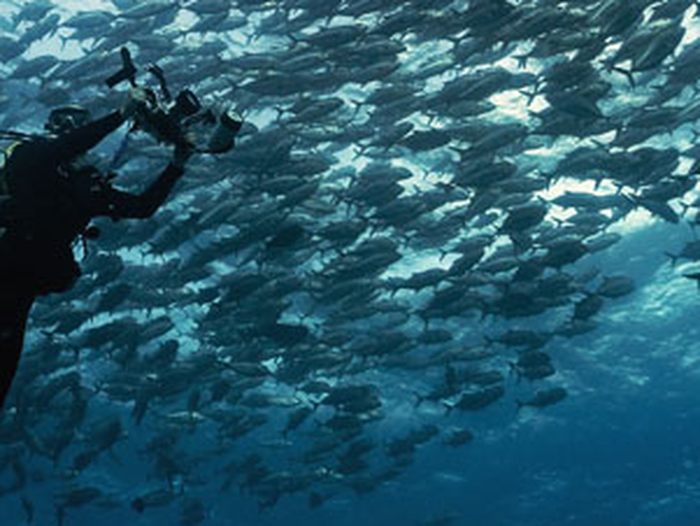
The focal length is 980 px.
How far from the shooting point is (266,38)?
1637 cm

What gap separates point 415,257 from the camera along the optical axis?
78.9 feet

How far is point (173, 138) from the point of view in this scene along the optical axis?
5.31m

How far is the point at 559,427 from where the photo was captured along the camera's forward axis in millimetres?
37201

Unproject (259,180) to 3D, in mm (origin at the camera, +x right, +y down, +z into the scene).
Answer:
(-1243, -1013, 12101)

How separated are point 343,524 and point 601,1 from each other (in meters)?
37.1

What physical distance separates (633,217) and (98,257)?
14.3 m

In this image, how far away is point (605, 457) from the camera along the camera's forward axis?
40766mm

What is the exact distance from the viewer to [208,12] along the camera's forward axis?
11275 millimetres

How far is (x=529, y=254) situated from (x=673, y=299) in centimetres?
1567

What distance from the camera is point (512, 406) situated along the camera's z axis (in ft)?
110

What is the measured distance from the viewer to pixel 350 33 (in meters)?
11.1

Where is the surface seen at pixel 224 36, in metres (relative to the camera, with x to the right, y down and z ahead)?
(-2.22, -3.72, 16.03)

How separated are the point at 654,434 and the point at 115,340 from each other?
95.6 feet

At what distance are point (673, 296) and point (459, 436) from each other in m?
12.4

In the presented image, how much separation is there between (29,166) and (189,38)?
31.1 ft

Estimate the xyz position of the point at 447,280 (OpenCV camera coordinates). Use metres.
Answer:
(1.14, 0.24, 13.92)

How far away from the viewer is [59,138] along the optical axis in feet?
18.8
